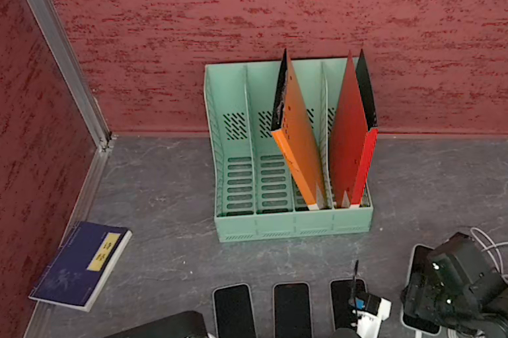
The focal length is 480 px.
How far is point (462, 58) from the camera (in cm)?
109.0
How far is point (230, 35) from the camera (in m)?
1.04
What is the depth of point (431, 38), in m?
1.04
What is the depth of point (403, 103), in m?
1.20
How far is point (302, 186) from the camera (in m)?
0.93
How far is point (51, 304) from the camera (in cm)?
94.4
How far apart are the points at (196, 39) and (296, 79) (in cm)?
24.1
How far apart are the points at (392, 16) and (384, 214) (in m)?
0.43
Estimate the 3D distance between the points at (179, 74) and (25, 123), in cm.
33.9
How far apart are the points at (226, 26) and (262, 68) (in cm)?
12.9
